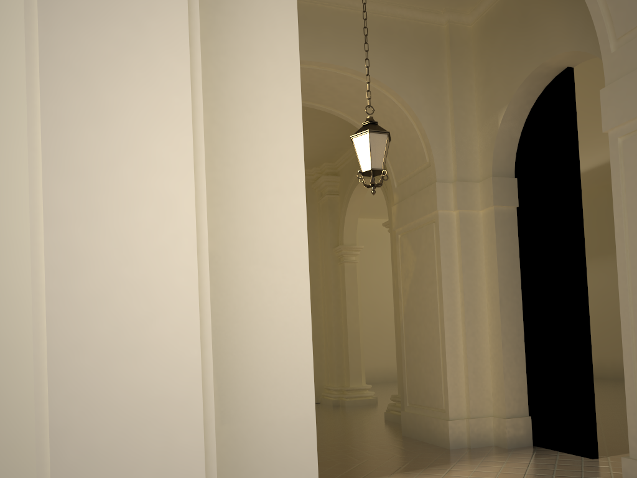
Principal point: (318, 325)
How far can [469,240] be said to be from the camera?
8.27 meters

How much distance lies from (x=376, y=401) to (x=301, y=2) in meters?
9.56

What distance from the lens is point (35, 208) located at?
202 centimetres

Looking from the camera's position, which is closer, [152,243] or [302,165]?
[152,243]

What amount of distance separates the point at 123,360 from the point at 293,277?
97cm

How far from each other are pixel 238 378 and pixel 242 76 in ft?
4.85

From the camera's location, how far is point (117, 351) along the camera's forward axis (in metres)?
2.06

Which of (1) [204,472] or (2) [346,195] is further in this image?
(2) [346,195]

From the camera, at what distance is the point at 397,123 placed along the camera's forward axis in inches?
341

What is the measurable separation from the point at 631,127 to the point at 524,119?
3.13 meters

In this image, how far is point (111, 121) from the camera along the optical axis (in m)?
2.09

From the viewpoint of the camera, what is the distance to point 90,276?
2040 millimetres

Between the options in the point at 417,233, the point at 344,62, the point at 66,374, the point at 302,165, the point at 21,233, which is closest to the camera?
the point at 66,374

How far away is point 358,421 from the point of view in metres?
11.5

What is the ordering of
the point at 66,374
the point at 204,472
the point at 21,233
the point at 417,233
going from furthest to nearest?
1. the point at 417,233
2. the point at 21,233
3. the point at 204,472
4. the point at 66,374

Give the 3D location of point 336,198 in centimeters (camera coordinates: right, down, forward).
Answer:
(49, -350, 1500)

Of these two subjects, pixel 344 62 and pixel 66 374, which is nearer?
pixel 66 374

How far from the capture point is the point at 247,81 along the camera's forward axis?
2688mm

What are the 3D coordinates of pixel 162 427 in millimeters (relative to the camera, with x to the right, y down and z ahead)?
(-600, 390, 2096)

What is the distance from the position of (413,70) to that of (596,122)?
7.33m

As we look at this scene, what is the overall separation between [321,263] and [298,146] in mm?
12757

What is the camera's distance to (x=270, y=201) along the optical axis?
2696 mm

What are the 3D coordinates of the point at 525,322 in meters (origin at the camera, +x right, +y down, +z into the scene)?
(3.08, -0.06, 8.11)
